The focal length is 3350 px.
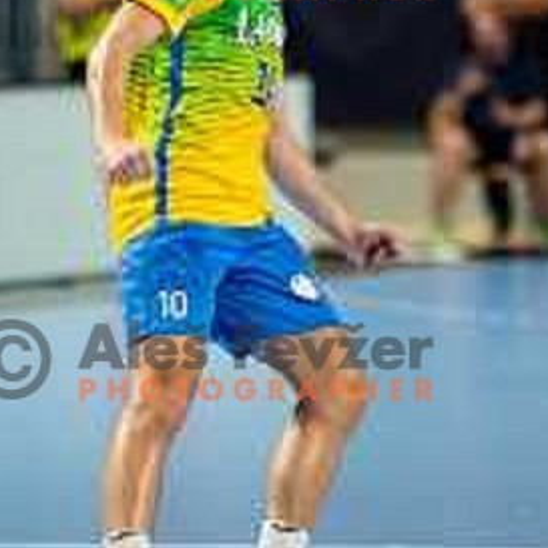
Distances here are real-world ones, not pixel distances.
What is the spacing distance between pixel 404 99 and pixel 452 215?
0.64 meters

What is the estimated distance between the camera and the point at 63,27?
46.1 ft

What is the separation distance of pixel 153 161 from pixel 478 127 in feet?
24.0

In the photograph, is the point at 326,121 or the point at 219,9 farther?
the point at 326,121

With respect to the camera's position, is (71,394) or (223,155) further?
(71,394)

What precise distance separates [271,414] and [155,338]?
122 inches

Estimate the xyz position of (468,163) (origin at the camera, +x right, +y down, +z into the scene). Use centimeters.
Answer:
(87, -50, 1503)

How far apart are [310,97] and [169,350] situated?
7.23 meters

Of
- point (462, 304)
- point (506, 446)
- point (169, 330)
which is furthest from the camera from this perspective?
point (462, 304)

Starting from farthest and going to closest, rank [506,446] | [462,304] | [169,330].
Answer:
[462,304]
[506,446]
[169,330]

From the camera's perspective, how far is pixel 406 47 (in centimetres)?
1531

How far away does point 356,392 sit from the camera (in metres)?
8.08

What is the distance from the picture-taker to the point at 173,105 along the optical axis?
26.3 ft

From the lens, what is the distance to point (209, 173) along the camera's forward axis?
315 inches

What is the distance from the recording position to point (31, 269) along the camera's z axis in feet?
45.3

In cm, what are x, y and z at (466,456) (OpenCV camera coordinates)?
(58, 55, 1011)

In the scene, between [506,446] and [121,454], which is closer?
[121,454]

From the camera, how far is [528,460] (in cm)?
1001

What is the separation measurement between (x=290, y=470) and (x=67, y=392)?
111 inches

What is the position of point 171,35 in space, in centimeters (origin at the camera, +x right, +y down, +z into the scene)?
(-24, -57, 794)

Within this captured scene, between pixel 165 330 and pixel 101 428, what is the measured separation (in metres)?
2.78

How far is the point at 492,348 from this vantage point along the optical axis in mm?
12370

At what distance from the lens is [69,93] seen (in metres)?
14.2
